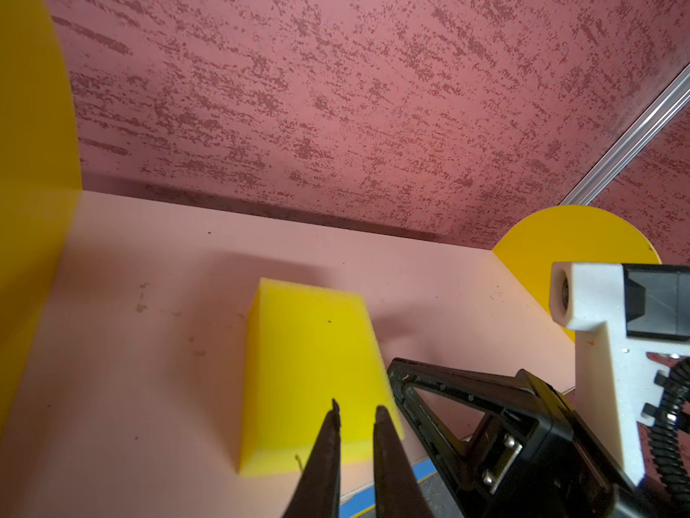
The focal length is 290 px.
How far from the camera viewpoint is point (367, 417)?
0.468 ft

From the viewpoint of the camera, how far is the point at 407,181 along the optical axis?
1.435ft

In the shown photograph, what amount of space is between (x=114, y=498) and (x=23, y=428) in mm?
42

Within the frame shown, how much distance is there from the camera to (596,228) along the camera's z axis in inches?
13.55

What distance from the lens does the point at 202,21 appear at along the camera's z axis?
245mm

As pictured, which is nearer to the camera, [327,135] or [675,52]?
[327,135]

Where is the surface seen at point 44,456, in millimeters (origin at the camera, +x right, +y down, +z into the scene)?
(-108, 67, 110)

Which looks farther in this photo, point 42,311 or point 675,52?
point 675,52

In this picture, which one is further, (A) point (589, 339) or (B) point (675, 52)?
(B) point (675, 52)

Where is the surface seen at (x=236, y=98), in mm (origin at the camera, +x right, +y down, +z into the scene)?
(-107, -148, 291)

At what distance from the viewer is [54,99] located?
0.479 feet

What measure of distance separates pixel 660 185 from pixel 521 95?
400 mm

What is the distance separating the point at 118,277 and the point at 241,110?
201 mm

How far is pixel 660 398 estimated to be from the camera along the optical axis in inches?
4.63

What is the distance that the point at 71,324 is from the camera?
5.61 inches

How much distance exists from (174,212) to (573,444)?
271mm

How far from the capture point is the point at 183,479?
12.1 centimetres
